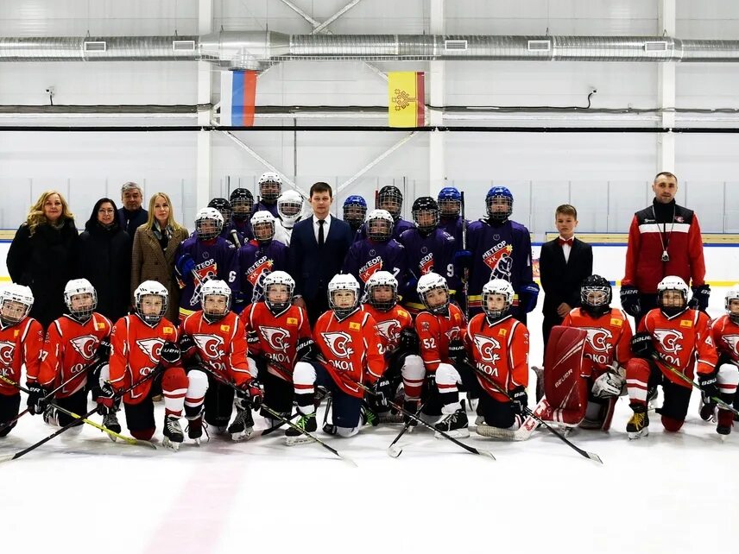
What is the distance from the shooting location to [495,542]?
2.78m

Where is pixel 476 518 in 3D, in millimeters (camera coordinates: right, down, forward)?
(402, 910, 3013)

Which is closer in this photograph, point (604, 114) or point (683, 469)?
point (683, 469)

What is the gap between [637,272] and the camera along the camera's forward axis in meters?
4.94

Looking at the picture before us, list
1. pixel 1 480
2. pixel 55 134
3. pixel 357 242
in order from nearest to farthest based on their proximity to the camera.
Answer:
pixel 1 480 < pixel 357 242 < pixel 55 134

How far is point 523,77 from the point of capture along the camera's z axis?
15.9m

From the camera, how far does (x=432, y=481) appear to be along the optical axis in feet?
11.4

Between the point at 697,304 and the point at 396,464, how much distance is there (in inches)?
82.5

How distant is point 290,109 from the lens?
15.5 m

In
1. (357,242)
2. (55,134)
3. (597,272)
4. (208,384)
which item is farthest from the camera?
(55,134)

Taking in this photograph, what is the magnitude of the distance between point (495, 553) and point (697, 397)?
320 cm

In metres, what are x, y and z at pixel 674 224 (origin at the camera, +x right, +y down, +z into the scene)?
(1.84, -0.32, 4.82)

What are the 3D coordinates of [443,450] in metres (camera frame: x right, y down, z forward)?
(0.36, 0.86, 3.97)

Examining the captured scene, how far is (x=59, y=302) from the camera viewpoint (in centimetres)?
463

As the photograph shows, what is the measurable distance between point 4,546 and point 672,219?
3991 mm

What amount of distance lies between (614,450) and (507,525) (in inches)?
50.4

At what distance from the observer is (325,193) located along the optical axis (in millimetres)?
4830

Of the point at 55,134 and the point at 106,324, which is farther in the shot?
the point at 55,134

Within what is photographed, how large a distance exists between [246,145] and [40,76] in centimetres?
457

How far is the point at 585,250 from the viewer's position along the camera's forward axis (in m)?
5.01

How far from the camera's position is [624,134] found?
1604 centimetres

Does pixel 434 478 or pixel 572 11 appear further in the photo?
pixel 572 11

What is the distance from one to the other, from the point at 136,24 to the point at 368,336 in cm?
1351
